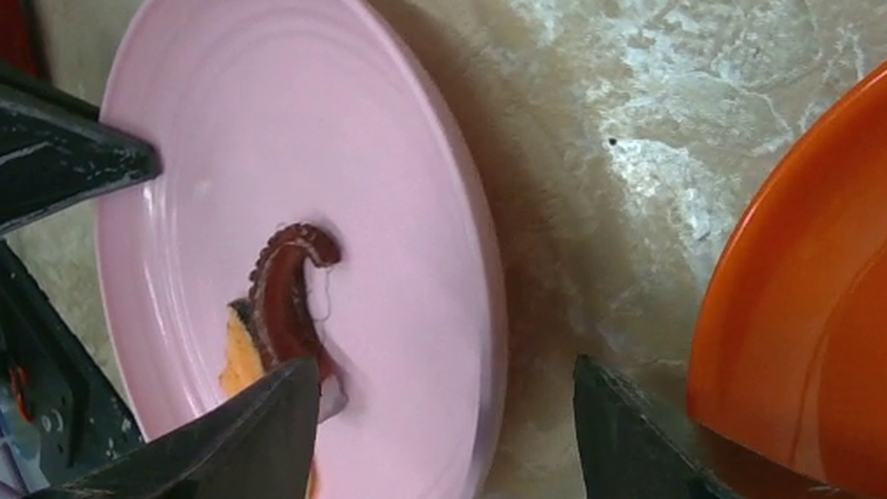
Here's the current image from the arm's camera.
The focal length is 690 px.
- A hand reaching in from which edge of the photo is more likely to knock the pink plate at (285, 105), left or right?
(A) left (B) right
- (A)
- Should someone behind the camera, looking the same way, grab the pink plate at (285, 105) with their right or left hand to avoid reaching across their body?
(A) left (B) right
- (A)
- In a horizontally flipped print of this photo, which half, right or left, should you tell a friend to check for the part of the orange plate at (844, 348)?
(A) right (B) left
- (B)
